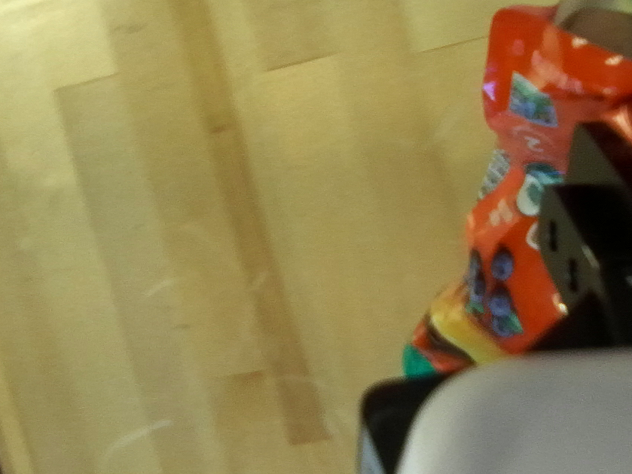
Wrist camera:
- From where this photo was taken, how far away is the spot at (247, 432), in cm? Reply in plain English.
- From the viewpoint of this photo, the spot at (247, 432) is 32.2 cm away.
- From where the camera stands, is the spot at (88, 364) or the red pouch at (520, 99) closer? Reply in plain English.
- From the camera's viewpoint, the closer of the spot at (88, 364) and the red pouch at (520, 99) is the red pouch at (520, 99).
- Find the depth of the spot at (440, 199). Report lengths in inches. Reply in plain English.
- The depth of the spot at (440, 199) is 11.4 in.
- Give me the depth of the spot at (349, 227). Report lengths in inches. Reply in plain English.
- The depth of the spot at (349, 227) is 11.7 in.
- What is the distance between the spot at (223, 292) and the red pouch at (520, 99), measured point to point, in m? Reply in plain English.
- A string stretched from the spot at (223, 292) to the red pouch at (520, 99) would measure 0.169 m.
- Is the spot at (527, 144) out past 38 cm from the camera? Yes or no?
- no
